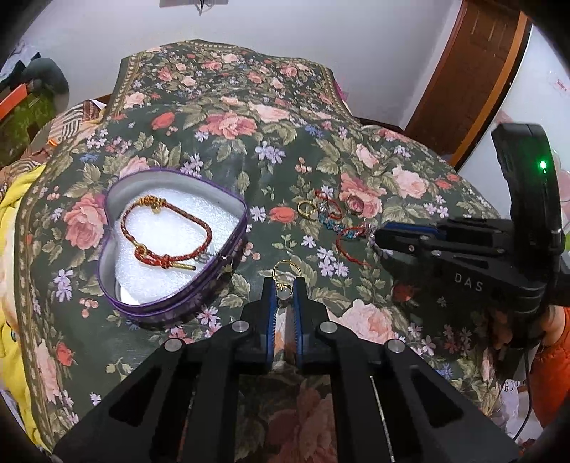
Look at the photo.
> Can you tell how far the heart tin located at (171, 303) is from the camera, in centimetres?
9.0cm
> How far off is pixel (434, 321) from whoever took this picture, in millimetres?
132mm
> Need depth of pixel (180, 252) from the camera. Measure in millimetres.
110mm
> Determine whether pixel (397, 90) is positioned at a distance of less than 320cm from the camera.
yes
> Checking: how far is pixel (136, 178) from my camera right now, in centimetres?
12.4cm
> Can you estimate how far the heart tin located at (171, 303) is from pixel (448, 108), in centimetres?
214.8cm
